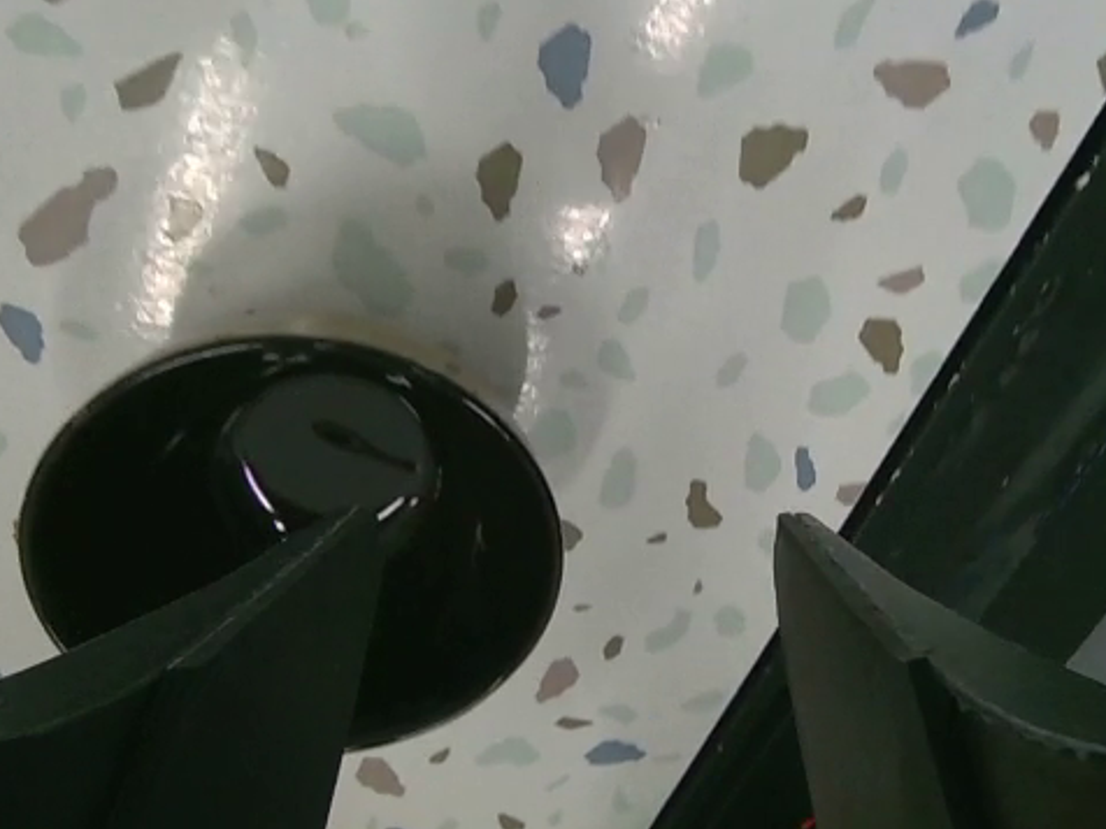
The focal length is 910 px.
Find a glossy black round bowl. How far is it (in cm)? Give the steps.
Pixel: (149, 500)
Endpoints: (54, 441), (550, 613)
Span in pixels = √((550 - 54)² + (613 - 441)²) = 525 px
True span ≈ 11.1 cm
Distance from the camera = focal length × true span / span in pixels = 910 × 11.1 / 525 = 19.2 cm
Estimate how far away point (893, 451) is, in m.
0.28
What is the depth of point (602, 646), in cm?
30.0
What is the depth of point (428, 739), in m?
0.31
